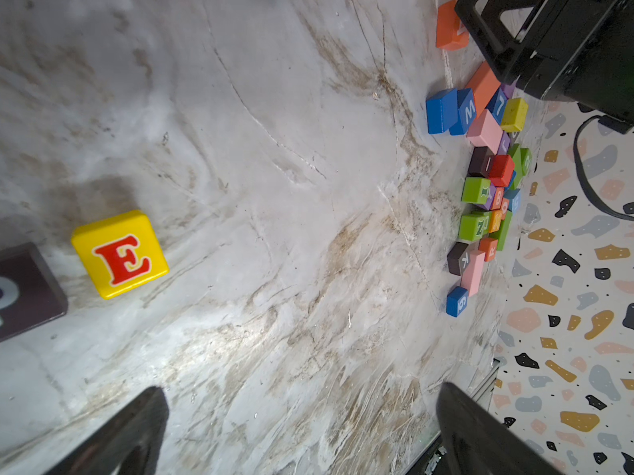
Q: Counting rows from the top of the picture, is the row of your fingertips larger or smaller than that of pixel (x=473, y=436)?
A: smaller
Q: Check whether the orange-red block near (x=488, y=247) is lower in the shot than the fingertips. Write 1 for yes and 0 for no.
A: 0
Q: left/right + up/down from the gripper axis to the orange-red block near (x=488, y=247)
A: 272 mm right, then 91 mm down
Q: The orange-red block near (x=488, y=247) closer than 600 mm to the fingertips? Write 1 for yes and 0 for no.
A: 1
